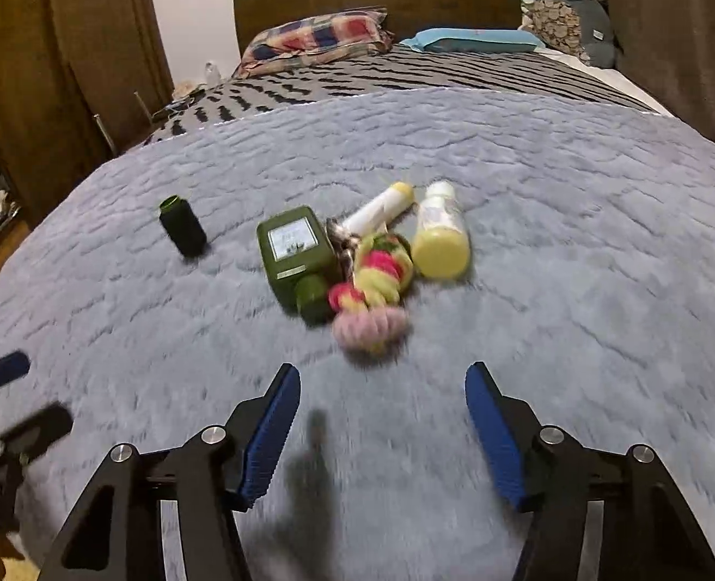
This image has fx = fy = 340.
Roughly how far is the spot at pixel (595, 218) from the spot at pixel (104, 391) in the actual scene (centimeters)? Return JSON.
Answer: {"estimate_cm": 36.9}
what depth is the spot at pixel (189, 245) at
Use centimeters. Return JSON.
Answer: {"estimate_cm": 24.3}
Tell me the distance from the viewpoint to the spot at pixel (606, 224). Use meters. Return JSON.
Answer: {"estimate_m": 0.197}
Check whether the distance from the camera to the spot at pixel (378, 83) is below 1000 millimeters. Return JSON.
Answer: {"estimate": true}
